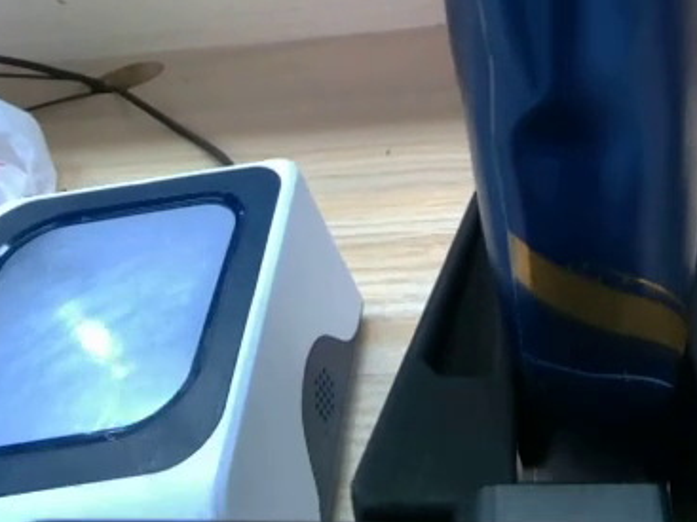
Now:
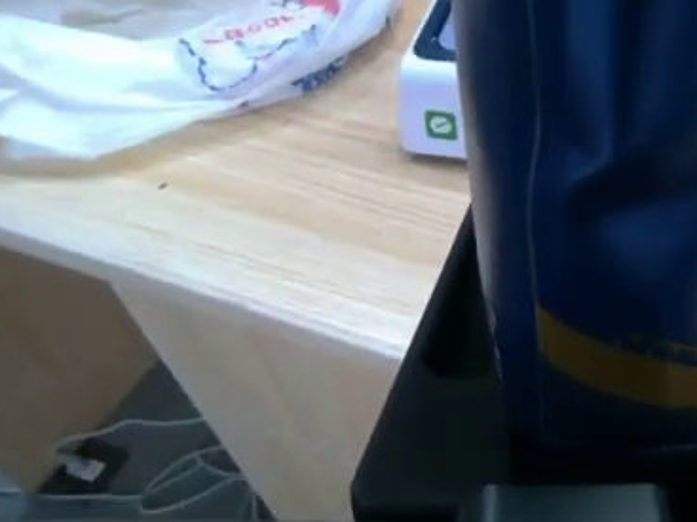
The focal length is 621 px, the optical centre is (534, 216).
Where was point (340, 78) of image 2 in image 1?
out of view
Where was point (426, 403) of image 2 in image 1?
on the gripper
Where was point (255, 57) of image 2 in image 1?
out of view
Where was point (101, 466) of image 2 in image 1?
out of view
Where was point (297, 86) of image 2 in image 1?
out of view
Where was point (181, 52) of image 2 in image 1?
out of view
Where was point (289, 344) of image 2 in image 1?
out of view
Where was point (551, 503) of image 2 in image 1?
on the gripper
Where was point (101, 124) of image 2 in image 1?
out of view
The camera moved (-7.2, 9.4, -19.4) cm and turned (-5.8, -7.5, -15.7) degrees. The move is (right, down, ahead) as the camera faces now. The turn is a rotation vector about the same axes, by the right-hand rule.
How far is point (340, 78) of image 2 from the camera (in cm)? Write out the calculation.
Match in image 1: out of view, so can't triangulate
Depth ≈ 43.9 cm
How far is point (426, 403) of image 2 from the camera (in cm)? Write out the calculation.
Match in image 1: it moves with the camera, so can't triangulate
Depth ≈ 7.6 cm
